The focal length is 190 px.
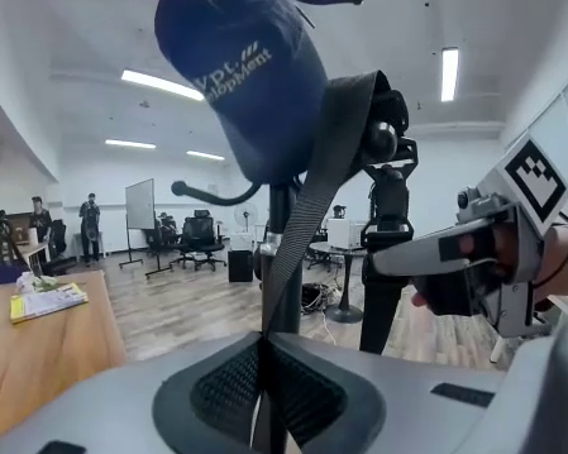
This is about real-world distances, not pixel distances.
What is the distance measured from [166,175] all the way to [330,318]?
5885 millimetres

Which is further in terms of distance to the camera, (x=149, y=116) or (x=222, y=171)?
(x=222, y=171)

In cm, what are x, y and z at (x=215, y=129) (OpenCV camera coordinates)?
(-183.3, -273.9, 479.6)

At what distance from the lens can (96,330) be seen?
0.297 m

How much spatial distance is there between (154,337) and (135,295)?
1159 millimetres

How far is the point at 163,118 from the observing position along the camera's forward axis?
375.4 centimetres

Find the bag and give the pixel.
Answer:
[234,53]

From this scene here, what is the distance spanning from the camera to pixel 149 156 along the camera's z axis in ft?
15.494

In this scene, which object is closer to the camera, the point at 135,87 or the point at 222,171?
the point at 135,87

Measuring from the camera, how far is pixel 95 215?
340.9 cm

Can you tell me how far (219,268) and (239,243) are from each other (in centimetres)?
114.2

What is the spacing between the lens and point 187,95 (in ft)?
7.605

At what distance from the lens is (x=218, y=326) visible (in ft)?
5.350

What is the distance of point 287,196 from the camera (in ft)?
0.643

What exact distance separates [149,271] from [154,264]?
1.665ft

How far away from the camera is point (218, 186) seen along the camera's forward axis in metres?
6.231

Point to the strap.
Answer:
[310, 208]

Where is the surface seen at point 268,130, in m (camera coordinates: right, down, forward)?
(-0.012, -0.085, 0.160)

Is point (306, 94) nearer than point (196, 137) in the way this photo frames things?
Yes
